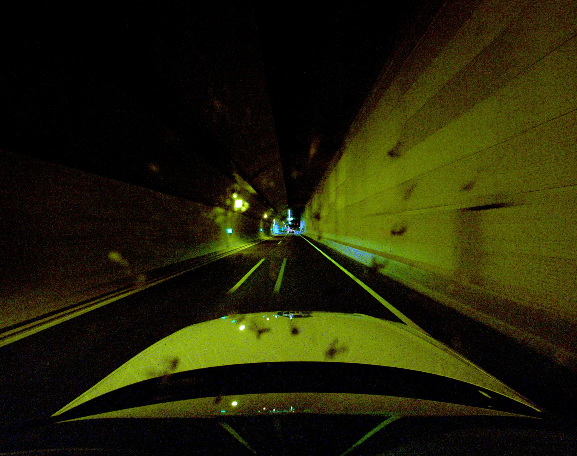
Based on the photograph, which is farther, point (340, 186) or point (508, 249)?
point (340, 186)

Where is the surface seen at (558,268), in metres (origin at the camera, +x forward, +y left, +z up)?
(3.11, -3.88, -0.57)

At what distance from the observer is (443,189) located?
18.1 ft

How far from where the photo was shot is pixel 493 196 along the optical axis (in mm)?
4104

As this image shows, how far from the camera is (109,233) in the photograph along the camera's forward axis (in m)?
6.81

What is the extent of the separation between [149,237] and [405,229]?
946cm

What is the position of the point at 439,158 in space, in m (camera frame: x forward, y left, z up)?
(5.67, -3.95, 1.78)

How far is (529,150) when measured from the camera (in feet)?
11.5

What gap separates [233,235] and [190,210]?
8697mm

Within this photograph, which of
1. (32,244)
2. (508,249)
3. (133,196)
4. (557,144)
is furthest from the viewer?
(133,196)

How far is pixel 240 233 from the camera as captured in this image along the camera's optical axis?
75.9 ft

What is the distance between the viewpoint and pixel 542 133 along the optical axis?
3.32m

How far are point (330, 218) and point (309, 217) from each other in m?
27.5

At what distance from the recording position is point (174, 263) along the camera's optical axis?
9.76 meters

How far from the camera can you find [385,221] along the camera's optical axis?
356 inches

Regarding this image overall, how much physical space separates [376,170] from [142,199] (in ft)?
31.9

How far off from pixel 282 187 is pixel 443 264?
24.6 metres

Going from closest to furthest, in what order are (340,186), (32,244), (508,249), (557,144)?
1. (557,144)
2. (508,249)
3. (32,244)
4. (340,186)

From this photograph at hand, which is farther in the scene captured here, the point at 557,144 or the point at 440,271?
the point at 440,271

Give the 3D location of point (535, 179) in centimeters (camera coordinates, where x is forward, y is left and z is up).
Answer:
(341, -389, 75)

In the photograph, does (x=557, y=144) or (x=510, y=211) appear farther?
(x=510, y=211)

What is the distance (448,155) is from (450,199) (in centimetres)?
107

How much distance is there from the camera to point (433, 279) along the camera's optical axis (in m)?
4.67
